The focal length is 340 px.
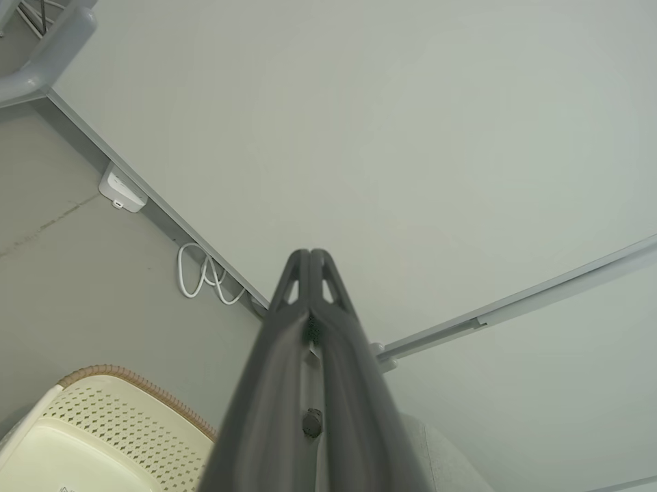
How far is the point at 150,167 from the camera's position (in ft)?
2.171

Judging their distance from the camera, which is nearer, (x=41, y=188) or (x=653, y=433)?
(x=41, y=188)

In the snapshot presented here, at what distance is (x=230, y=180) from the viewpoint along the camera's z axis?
2.205 feet

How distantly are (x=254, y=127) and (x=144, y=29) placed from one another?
23.8 cm

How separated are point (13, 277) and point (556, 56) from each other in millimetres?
925

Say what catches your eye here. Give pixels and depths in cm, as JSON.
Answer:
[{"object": "basket", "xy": [108, 411], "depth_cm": 42.9}]

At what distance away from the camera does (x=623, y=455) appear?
4.047 ft

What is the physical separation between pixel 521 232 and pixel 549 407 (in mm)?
712

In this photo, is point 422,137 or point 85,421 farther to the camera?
point 422,137

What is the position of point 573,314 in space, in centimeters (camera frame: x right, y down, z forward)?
(62.5, 17.5, 85.4)

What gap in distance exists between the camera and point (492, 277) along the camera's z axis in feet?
2.596

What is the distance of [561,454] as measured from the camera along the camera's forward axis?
1.233 m

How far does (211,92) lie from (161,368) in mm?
514

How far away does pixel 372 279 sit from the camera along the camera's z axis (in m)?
0.803

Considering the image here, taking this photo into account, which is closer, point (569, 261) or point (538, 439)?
point (569, 261)

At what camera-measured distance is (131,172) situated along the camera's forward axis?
66.7 centimetres

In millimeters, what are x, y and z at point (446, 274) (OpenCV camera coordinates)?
(277, 66, 790)

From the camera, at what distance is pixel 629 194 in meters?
0.665
